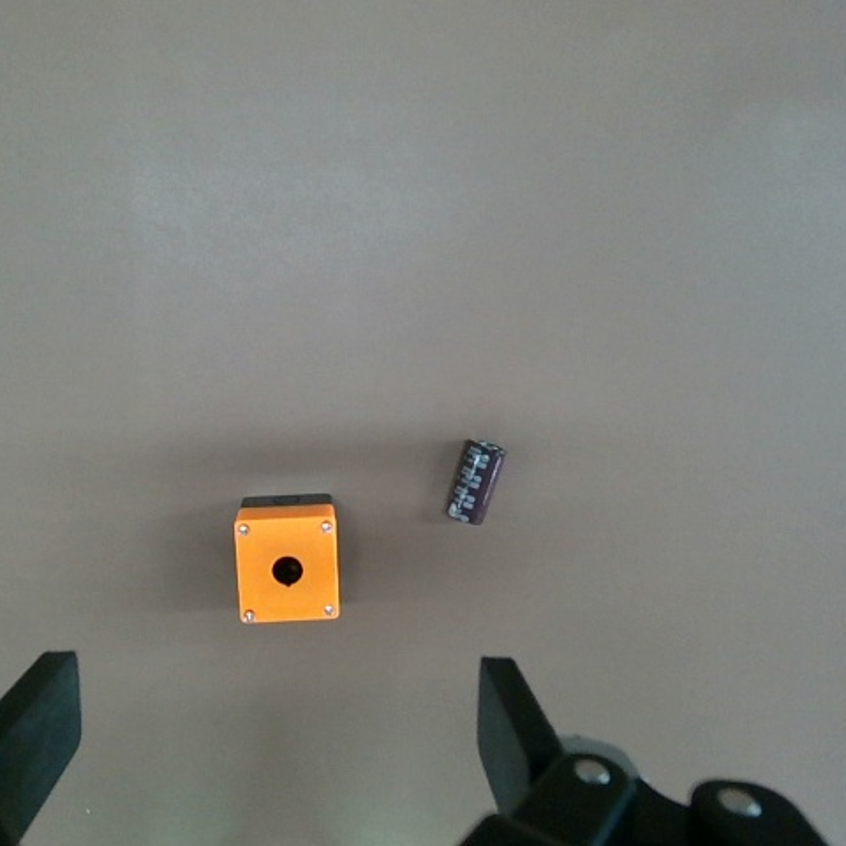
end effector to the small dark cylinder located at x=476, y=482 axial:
35.7 cm
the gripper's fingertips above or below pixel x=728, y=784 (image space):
above
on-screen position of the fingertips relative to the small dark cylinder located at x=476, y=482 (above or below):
below
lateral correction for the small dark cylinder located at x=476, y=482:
right
